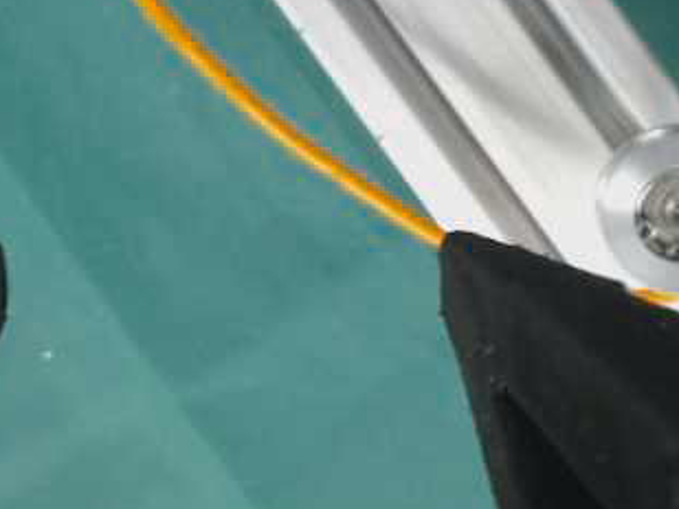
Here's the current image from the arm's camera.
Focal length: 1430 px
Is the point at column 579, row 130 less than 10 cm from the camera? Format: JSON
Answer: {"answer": false}
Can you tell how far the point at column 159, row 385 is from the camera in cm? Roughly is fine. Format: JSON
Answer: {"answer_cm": 36}
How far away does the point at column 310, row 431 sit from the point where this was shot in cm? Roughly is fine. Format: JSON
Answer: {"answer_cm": 36}
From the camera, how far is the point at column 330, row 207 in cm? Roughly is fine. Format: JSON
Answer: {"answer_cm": 35}
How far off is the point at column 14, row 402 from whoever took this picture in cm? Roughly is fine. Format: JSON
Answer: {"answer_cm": 37}
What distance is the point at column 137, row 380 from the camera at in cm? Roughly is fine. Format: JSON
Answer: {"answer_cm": 36}
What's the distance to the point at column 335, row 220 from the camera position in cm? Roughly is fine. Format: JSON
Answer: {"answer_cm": 35}
